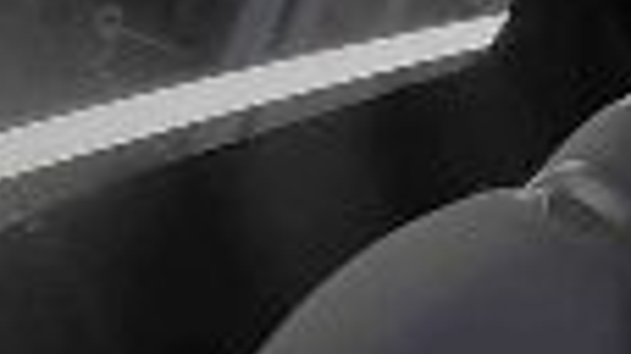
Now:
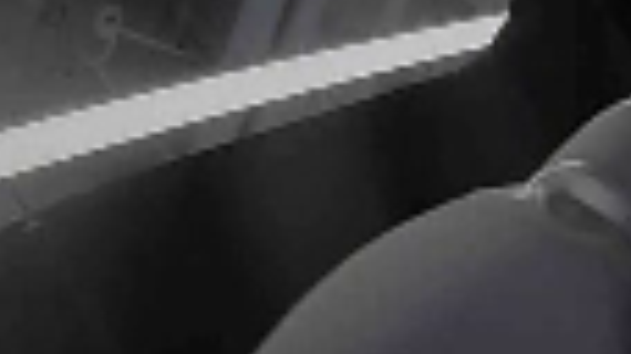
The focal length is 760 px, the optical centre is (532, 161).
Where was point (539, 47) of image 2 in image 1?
[540, 46]
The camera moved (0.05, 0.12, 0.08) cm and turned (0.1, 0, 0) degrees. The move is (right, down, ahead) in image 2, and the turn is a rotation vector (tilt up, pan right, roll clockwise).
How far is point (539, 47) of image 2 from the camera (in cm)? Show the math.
In image 1: (540, 46)
Lens distortion: too large to triangulate
Estimated depth: about 137.9 cm
